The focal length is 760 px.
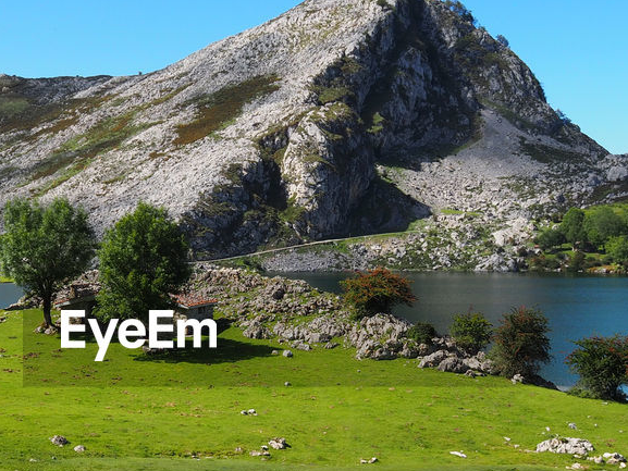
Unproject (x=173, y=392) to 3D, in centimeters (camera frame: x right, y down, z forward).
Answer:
(-1395, 1569, 7302)

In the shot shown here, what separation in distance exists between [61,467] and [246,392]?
95.1 feet

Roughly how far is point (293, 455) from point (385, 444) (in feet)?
26.2

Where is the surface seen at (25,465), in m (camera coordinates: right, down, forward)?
(-18.69, 14.93, 46.23)

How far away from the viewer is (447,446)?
6011cm

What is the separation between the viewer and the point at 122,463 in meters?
48.6

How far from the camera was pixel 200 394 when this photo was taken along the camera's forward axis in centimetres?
7244

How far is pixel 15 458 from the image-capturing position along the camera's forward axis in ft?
154

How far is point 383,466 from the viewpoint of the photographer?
53.1m

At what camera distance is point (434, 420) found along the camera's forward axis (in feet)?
216

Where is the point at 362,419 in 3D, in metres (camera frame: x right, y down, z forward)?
(4.10, 15.95, 64.41)

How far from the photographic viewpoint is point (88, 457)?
49.8 meters

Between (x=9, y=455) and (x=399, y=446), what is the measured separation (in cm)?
2925

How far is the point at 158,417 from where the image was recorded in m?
61.7

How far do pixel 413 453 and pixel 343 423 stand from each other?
7.45 metres

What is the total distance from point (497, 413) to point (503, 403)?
364 centimetres

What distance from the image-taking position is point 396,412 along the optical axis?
6722cm
